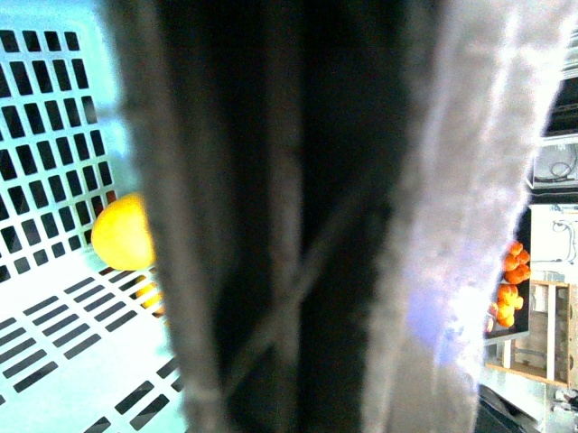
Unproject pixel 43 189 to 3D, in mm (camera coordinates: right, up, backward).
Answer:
(-200, 26, -291)

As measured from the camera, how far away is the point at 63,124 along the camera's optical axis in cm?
28.9

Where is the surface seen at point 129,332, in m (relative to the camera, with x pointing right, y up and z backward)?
(-0.123, -0.086, -0.278)

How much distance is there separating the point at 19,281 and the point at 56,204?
0.068 metres

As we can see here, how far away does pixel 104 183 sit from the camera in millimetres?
324

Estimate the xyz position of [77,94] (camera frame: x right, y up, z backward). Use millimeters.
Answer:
(-172, 104, -290)

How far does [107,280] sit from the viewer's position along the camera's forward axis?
1.058 feet

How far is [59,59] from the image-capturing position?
0.897 ft

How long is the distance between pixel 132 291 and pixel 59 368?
0.080 m

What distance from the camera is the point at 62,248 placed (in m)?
0.312

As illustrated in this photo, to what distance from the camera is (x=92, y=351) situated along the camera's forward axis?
0.263m

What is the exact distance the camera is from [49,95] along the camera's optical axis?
274mm

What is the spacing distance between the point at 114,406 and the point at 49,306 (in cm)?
12.4

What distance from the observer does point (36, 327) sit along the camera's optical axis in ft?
0.923

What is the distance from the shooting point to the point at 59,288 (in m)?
0.312
